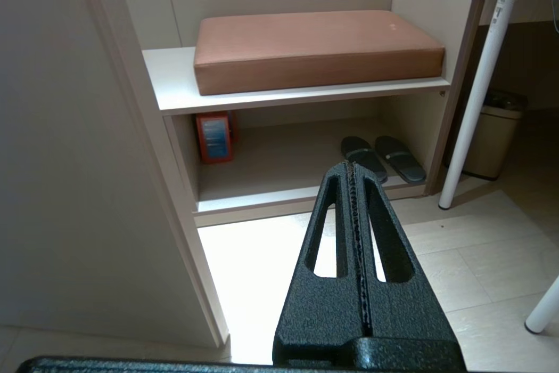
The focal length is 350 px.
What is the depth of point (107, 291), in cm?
71.6
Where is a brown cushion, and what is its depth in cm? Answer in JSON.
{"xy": [263, 52], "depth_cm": 92.3}
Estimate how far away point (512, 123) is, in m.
1.196
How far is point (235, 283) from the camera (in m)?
0.984
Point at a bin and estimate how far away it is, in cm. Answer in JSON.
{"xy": [504, 105], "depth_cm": 119.3}
